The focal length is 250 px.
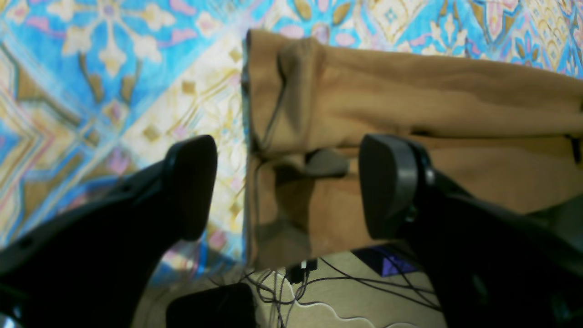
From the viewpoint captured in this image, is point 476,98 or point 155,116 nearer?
point 155,116

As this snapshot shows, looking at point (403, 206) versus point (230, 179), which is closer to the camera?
point (403, 206)

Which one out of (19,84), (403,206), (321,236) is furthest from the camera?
(321,236)

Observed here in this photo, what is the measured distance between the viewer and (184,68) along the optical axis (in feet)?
0.47

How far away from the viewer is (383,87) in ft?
0.60

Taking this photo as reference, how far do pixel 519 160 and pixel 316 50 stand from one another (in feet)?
0.79

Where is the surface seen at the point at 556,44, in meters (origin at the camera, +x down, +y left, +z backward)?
(-0.138, -0.294, -0.273)

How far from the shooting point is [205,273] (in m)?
0.16

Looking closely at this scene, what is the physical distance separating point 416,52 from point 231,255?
213 millimetres

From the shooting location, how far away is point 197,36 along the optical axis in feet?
0.47

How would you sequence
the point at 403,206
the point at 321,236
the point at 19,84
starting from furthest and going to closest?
the point at 321,236
the point at 19,84
the point at 403,206

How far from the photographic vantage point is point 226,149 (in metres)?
0.16

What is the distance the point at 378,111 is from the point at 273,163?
0.08 meters

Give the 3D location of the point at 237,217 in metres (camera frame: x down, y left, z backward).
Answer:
(0.034, 0.039, -0.163)

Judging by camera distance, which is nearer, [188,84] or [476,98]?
[188,84]

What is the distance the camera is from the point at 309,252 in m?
0.18

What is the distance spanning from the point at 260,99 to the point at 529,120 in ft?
0.85

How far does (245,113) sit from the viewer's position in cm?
15.9

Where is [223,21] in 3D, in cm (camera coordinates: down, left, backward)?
(-8.8, 4.4, -14.9)

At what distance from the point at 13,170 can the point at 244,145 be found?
0.12 meters

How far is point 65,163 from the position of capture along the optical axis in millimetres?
128

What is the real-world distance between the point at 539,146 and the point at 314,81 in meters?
0.27

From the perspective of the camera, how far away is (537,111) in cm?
24.4
